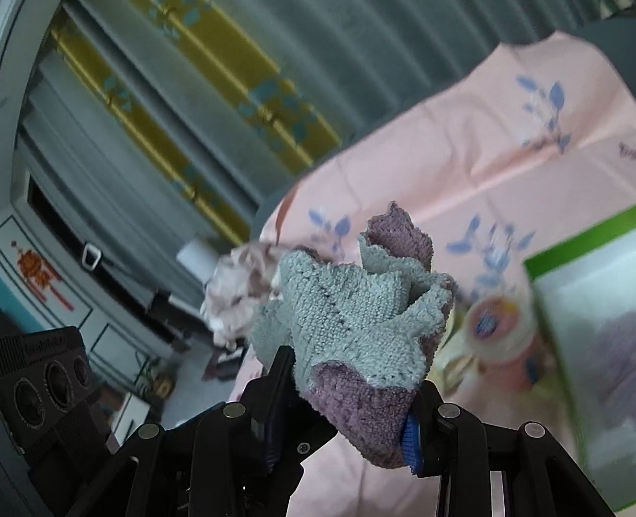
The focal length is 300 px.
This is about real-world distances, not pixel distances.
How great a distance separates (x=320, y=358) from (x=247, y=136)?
3.777 feet

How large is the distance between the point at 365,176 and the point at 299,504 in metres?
0.638

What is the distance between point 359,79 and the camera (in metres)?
0.890

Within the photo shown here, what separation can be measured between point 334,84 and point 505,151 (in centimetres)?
67.0

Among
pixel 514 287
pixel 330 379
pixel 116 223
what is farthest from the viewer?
pixel 116 223

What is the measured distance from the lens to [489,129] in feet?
1.600

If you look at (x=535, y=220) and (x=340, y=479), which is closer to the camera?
(x=340, y=479)

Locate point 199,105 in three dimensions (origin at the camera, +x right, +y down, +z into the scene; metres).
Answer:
(-0.476, -0.611, 0.999)

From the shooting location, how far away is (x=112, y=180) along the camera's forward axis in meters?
1.290

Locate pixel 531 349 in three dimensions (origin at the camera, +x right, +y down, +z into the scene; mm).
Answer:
(178, 73, 191)

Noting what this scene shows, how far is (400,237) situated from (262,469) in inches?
3.68

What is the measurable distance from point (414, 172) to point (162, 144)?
43.00 inches

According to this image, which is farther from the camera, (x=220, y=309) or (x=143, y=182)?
(x=143, y=182)

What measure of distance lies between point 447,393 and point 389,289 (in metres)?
0.280

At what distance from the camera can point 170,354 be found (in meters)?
2.277

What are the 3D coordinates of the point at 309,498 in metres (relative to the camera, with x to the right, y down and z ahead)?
(-0.018, 0.311, 0.292)

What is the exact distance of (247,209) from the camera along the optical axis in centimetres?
120.5

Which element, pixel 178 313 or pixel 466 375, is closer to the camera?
pixel 466 375

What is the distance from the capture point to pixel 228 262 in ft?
2.455

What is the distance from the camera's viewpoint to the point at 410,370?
7.4 centimetres

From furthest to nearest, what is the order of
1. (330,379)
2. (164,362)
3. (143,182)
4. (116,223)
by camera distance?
(164,362) → (116,223) → (143,182) → (330,379)

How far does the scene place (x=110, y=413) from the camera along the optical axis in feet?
5.060

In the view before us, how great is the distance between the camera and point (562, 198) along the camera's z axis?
34.6 cm
